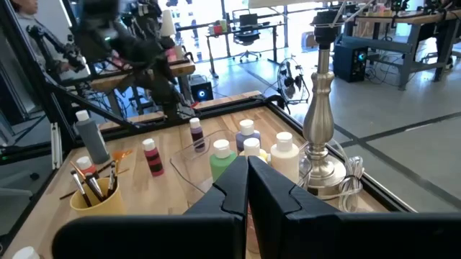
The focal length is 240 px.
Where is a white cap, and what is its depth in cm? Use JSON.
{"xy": [221, 144], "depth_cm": 39.7}
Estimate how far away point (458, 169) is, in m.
1.607
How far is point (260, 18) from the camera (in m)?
3.716
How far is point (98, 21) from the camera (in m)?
0.486
